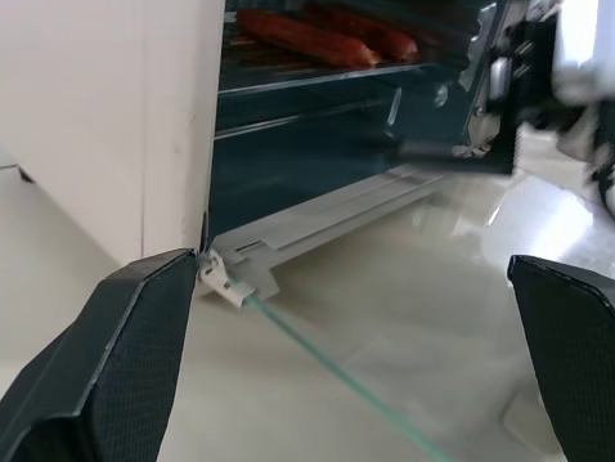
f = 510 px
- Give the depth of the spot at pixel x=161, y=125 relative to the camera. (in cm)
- About 17.7 cm.
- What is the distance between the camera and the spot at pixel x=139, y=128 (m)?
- I'd estimate 0.186 m.
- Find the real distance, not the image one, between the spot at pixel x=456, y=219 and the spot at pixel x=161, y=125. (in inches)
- approx 9.7 in
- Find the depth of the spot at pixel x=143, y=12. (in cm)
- The depth is 16.0 cm.
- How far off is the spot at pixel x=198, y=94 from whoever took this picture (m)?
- It's about 0.164 m away.
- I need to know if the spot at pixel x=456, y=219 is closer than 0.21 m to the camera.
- No
